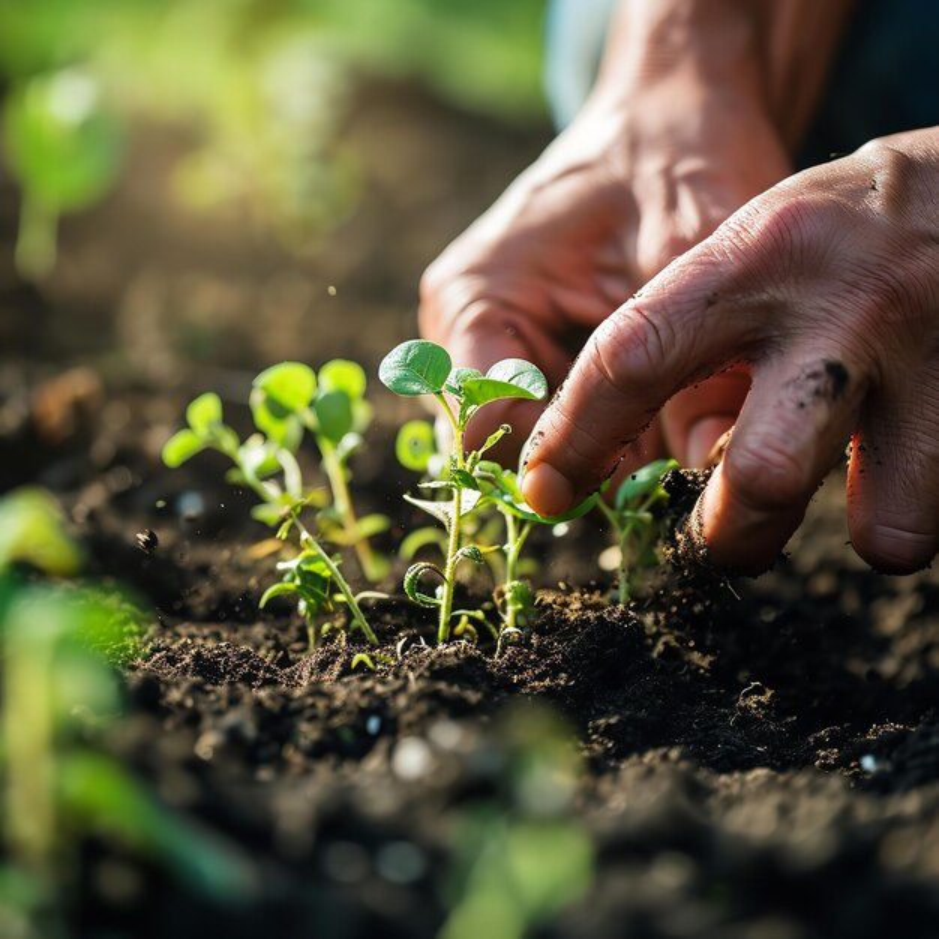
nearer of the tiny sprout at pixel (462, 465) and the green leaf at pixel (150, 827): The green leaf
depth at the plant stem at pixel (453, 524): 48.4 centimetres
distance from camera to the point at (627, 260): 58.6 centimetres
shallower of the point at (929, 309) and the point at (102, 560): The point at (929, 309)
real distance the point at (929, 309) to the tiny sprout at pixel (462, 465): 13.6 centimetres
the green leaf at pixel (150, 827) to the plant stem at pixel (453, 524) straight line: 14.5 centimetres
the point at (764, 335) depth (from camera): 47.3 centimetres
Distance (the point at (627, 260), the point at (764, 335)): 12.1 centimetres
